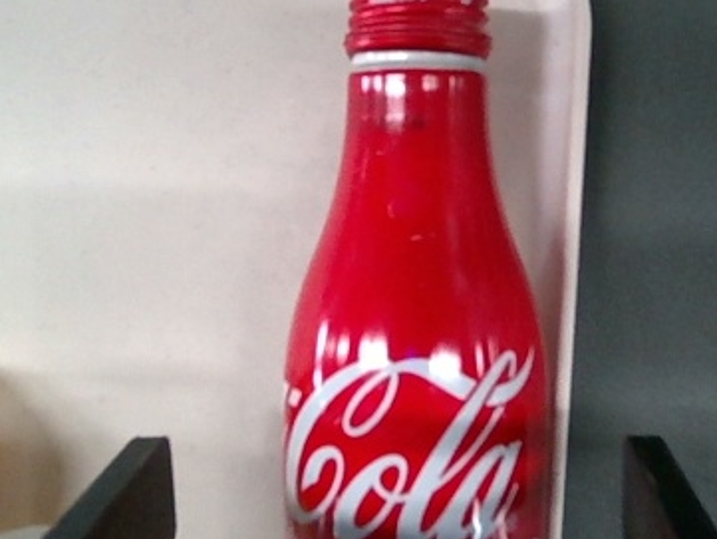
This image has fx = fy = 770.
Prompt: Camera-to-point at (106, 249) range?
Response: 19.3 cm.

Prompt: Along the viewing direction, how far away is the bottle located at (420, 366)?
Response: 13.6 cm.

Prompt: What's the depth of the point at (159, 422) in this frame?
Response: 19.7 cm.

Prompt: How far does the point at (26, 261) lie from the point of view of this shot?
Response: 19.6 cm.

